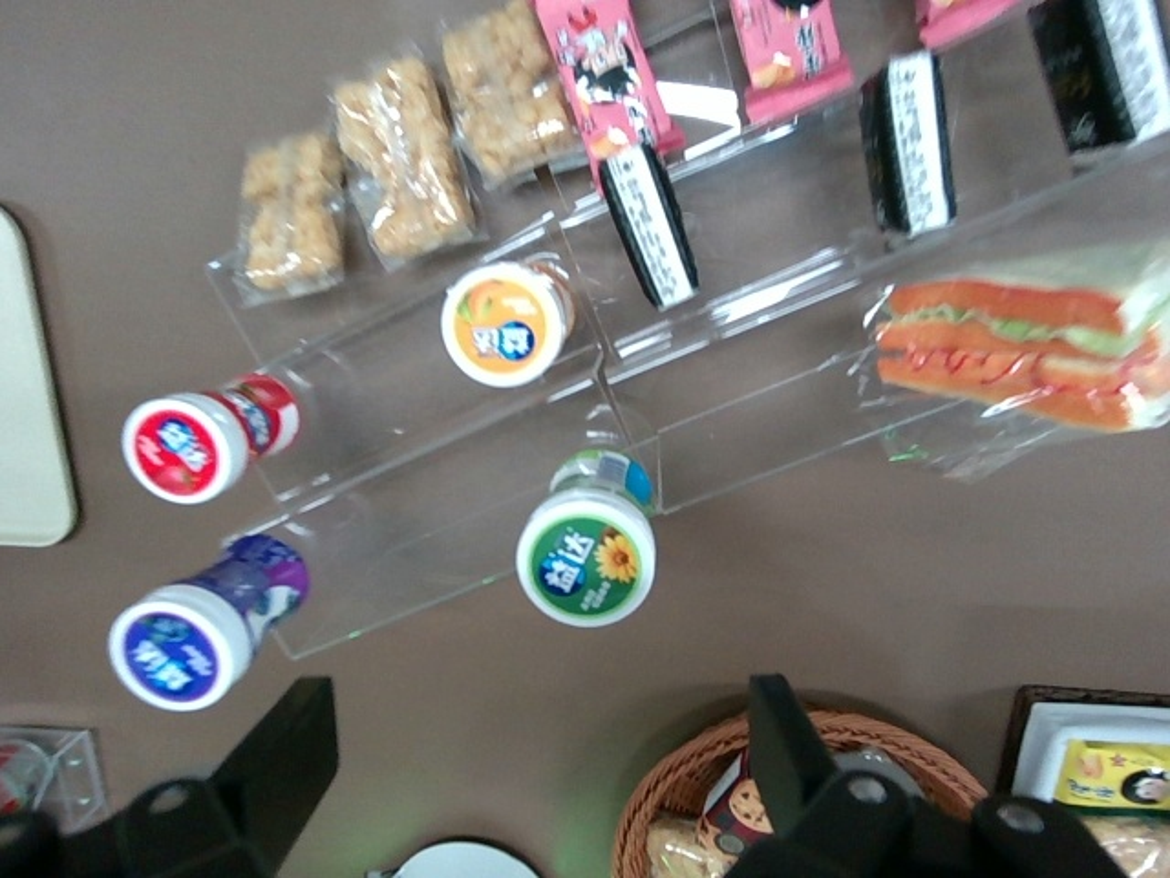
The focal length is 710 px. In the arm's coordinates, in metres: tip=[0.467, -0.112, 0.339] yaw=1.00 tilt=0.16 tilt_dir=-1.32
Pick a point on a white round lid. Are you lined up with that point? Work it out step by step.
White round lid: pixel (587, 553)
Where the gripper would land: (605, 494)
Gap right in the image ~ -0.006 m
Gap up in the image ~ -0.022 m
Image right, in the arm's axes = (cos(yaw), sin(yaw)) = (cos(1.00), sin(1.00)) = (0.540, 0.841)
Image up, in the arm's axes = (-sin(yaw), cos(yaw)) = (-0.841, 0.540)
Move = gap right * image right + gap up * image up = -0.006 * (0.540, 0.841) + (-0.022) * (-0.841, 0.540) = (0.015, -0.017) m
Goal = tip + move = (0.467, -0.112) + (0.015, -0.017) = (0.482, -0.129) m
Distance to move = sqrt(0.015**2 + (-0.017)**2) = 0.023 m
Lined up (within 0.02 m)? 0.023 >= 0.02, so no
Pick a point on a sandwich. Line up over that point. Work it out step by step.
Sandwich: pixel (1057, 337)
Where the gripper would land: (605, 494)
Gap right in the image ~ 0.157 m
Gap up in the image ~ 0.061 m
Image right, in the arm's axes = (cos(yaw), sin(yaw)) = (cos(1.00), sin(1.00)) = (0.540, 0.841)
Image up, in the arm's axes = (-sin(yaw), cos(yaw)) = (-0.841, 0.540)
Move = gap right * image right + gap up * image up = 0.157 * (0.540, 0.841) + 0.061 * (-0.841, 0.540) = (0.033, 0.165) m
Goal = tip + move = (0.467, -0.112) + (0.033, 0.165) = (0.500, 0.053) m
Distance to move = sqrt(0.033**2 + 0.165**2) = 0.168 m
Lined up before the move (within 0.02 m)? 0.168 >= 0.02, so no
